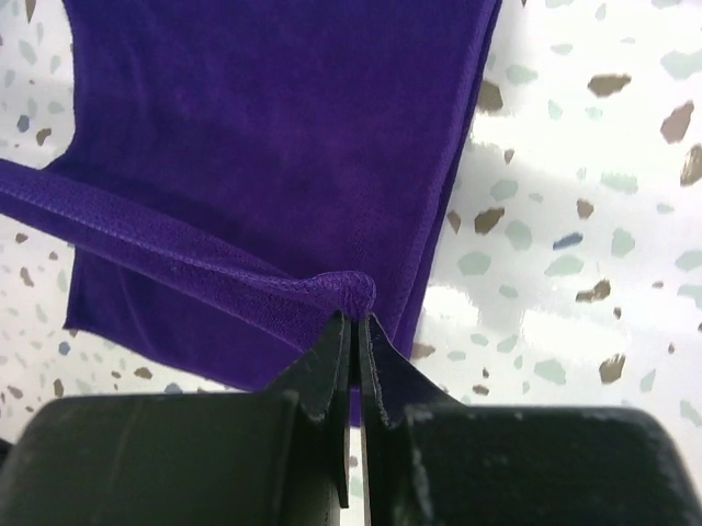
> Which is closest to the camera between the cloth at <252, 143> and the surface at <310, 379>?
The surface at <310, 379>.
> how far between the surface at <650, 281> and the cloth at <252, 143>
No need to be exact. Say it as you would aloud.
Ten inches.
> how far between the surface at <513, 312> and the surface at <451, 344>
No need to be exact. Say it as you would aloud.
Two inches.
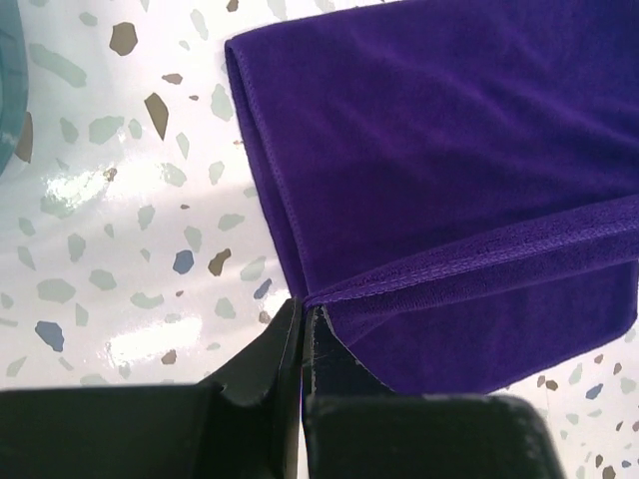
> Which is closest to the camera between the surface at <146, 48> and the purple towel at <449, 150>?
The surface at <146, 48>.
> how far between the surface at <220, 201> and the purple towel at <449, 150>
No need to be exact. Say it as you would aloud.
Six inches.
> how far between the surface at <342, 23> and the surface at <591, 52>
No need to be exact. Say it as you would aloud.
Seven inches.
